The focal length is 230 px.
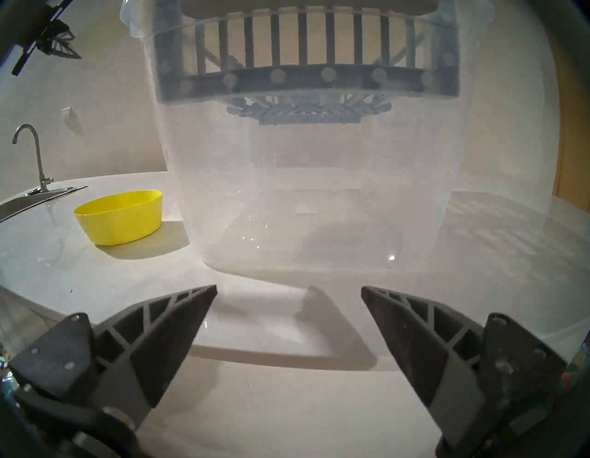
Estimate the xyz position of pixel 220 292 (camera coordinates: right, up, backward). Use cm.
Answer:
(-5.7, -5.3, -17.8)

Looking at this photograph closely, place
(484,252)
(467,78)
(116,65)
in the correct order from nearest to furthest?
(467,78) < (484,252) < (116,65)

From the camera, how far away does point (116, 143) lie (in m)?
1.115

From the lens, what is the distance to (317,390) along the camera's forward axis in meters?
0.109

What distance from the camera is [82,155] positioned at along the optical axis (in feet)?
3.716

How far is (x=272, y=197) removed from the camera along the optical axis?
17.8cm

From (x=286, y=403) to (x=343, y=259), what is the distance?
127 millimetres

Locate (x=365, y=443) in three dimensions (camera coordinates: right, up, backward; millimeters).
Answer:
(33, -96, -81)

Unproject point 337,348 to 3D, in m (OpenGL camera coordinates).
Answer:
(0.027, -0.072, -0.128)

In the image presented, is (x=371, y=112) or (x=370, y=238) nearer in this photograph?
(x=371, y=112)

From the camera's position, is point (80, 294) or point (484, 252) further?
point (484, 252)

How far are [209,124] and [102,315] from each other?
163 mm

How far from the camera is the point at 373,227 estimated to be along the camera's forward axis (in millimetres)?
184

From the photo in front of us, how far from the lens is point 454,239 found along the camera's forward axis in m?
0.260

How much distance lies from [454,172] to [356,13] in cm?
12.8

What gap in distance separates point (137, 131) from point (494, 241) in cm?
147.9

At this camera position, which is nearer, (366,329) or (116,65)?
(366,329)

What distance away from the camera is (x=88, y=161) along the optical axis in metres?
1.147

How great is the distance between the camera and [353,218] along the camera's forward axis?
18.2 centimetres

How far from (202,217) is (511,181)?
39.95 inches

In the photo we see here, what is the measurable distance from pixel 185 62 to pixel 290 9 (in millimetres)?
78

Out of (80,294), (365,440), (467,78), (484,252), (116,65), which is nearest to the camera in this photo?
(365,440)

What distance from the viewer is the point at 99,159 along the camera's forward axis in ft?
3.753
